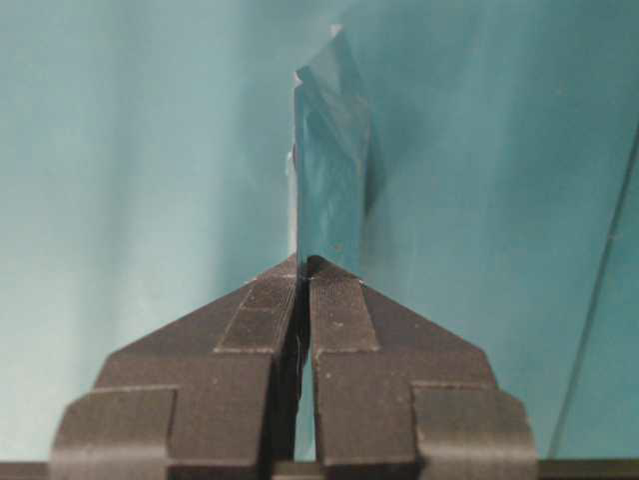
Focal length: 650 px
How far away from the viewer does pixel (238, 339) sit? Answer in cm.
about 9.8 centimeters
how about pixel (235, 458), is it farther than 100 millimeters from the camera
no
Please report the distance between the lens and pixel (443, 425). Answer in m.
about 0.078 meters
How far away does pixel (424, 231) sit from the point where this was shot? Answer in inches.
about 12.4 inches
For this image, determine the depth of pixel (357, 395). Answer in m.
about 0.080 meters
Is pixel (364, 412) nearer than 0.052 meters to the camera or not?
no
